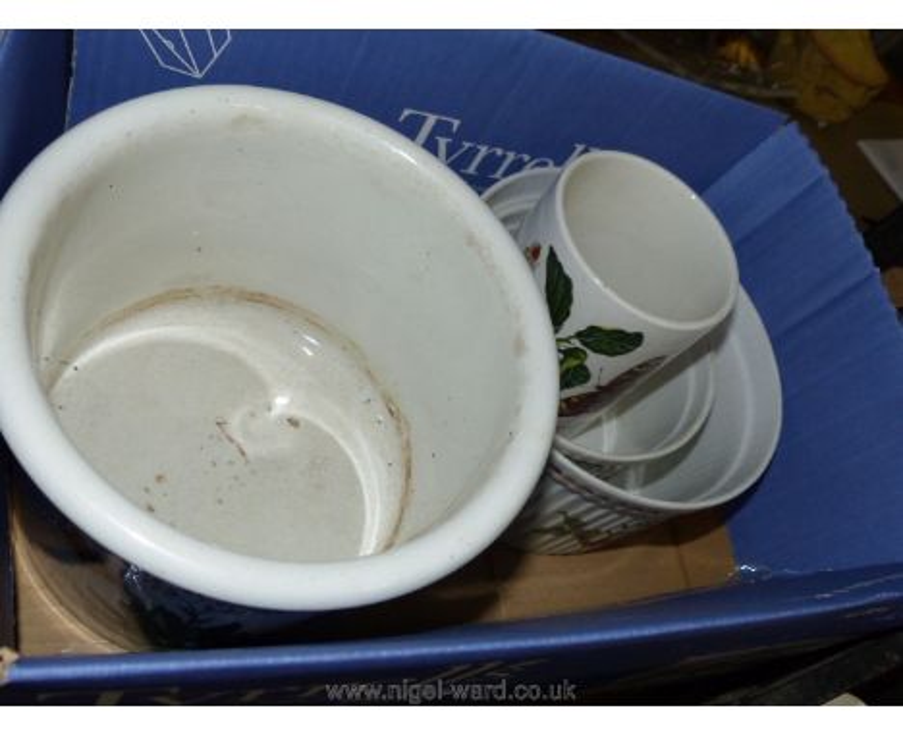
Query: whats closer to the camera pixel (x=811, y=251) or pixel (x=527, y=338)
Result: Pixel (x=527, y=338).
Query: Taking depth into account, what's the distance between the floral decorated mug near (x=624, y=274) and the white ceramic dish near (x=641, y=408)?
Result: 6.1 centimeters.
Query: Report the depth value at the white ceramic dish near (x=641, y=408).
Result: 69.3 centimeters.
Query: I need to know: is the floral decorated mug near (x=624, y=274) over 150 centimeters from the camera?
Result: Nope.
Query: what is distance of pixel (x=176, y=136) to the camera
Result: 56.4 centimeters.
